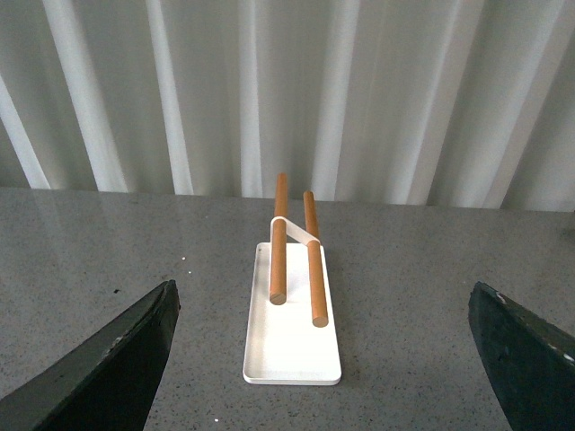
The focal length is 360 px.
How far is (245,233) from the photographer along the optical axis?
24.46 inches

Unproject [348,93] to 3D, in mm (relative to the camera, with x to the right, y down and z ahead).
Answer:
(105, -219, 616)

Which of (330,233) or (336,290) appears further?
(330,233)

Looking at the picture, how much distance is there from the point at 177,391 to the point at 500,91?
692 mm

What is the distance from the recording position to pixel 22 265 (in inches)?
20.70

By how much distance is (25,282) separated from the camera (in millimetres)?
494

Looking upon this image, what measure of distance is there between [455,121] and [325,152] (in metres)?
0.26

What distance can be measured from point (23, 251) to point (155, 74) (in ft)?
1.19

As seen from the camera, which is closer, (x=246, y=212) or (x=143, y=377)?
(x=143, y=377)

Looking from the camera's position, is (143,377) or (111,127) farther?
(111,127)

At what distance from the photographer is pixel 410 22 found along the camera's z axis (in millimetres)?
580

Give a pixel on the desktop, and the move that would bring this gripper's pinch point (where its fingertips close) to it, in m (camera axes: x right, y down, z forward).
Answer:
(422, 296), offset (0.181, 0.085, 0.399)

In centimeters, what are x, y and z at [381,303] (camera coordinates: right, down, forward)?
(12.8, 11.3, 48.4)

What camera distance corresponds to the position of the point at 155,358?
0.283ft

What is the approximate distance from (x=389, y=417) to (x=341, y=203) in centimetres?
45.0

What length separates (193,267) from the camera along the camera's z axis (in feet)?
1.76

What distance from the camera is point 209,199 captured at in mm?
727

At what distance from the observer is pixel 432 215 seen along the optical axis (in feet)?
2.31
